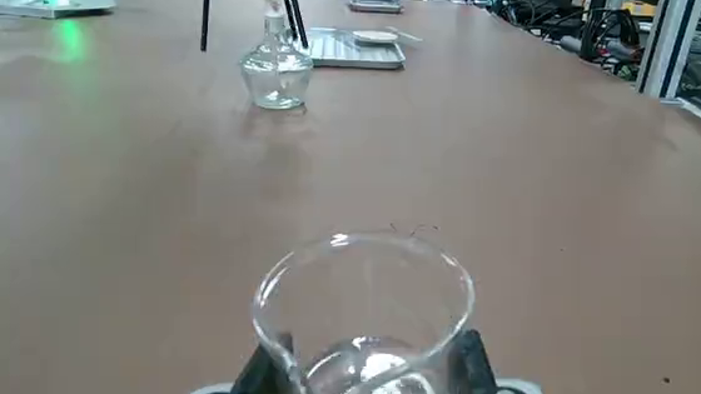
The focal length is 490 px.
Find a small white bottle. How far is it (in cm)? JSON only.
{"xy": [277, 70], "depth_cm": 49.7}
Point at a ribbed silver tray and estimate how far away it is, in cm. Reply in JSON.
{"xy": [334, 48], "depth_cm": 78.1}
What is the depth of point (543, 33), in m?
1.205
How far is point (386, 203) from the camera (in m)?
0.349
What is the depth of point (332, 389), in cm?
14.5
